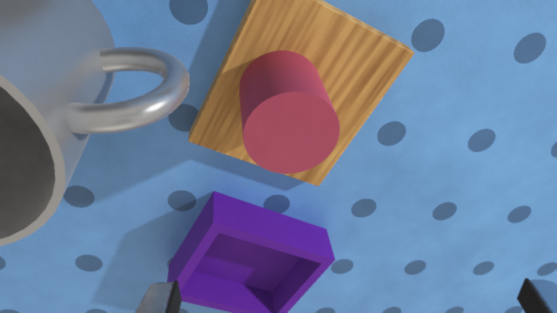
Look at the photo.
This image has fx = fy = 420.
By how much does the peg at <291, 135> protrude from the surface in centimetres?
4.1
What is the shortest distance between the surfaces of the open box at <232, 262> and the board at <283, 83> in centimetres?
3.3
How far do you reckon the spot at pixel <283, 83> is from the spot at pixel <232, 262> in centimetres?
15.5
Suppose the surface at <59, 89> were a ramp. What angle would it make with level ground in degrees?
90
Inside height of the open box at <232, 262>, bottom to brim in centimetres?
2.0
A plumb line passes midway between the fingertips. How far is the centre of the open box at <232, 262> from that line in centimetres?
11.4
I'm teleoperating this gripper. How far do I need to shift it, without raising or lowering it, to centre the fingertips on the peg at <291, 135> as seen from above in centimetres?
1.4
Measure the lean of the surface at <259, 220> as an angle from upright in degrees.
0
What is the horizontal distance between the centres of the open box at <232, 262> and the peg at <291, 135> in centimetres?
12.3
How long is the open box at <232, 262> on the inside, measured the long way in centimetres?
7.0
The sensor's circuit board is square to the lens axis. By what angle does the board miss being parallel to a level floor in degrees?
37
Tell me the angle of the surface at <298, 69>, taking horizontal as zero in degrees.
90
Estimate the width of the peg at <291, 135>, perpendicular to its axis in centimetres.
4.0
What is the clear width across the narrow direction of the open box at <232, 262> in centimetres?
5.9
